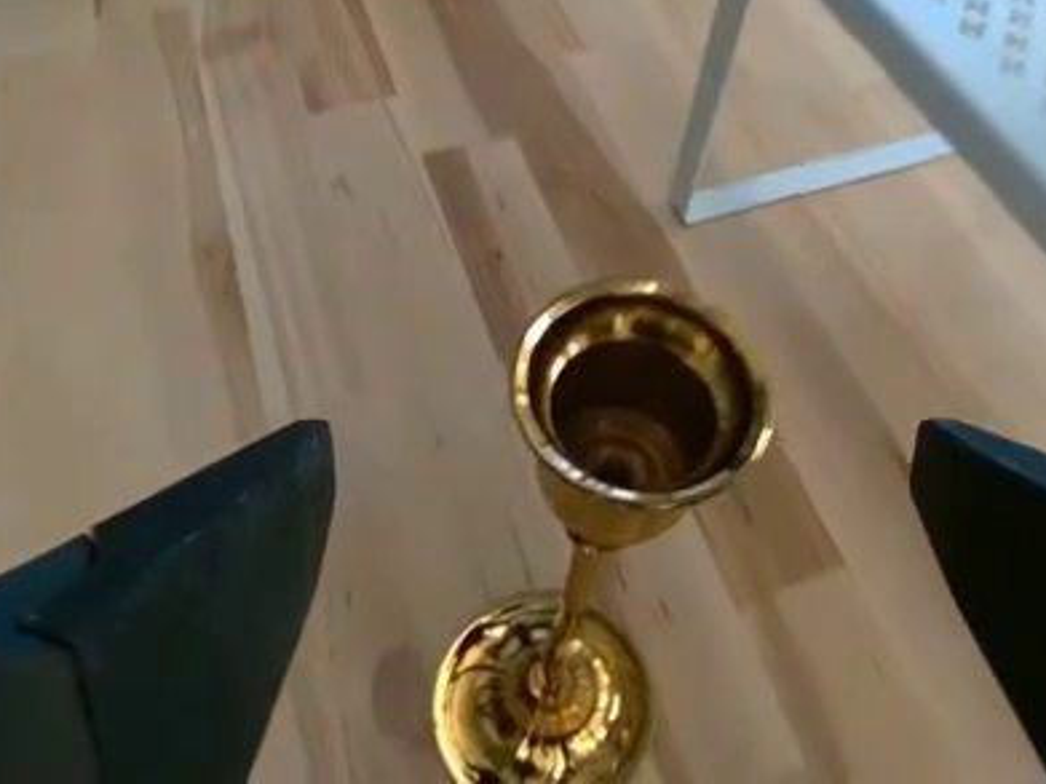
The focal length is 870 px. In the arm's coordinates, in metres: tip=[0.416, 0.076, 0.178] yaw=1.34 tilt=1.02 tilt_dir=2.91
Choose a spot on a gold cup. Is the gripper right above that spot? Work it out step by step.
Gold cup: at (640, 394)
Going straight down, the gripper lands at: (636, 487)
Error right in the image ≈ 0.001 m
Error up in the image ≈ 0.010 m
Image right, in the arm's axes = (cos(yaw), sin(yaw)) = (cos(1.34), sin(1.34)) = (0.229, 0.973)
Image up, in the arm's axes = (-sin(yaw), cos(yaw)) = (-0.973, 0.229)
Move = error right · image right + error up · image up = 0.001 · (0.229, 0.973) + 0.010 · (-0.973, 0.229) = (-0.010, 0.003) m
Goal = tip + move = (0.416, 0.076) + (-0.010, 0.003) = (0.406, 0.079) m
Distance to move = √((-0.010)² + 0.003²) = 0.010 m
Lined up (within 0.02 m)? 0.010 < 0.02, so yes
